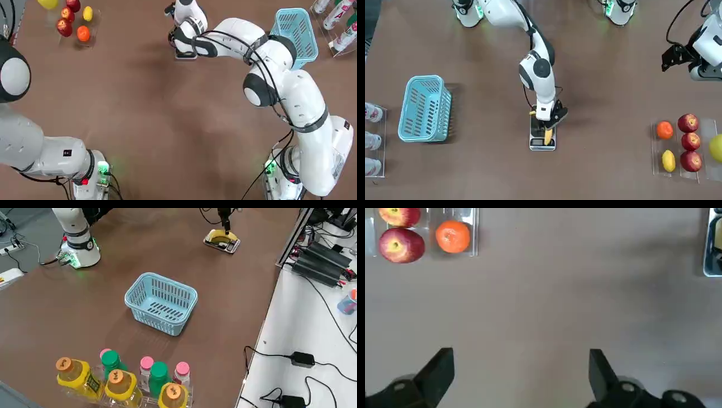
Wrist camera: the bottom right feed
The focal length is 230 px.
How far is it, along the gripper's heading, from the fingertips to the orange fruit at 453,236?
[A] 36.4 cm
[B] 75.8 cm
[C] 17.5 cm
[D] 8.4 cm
A
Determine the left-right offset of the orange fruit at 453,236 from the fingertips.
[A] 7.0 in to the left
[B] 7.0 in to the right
A
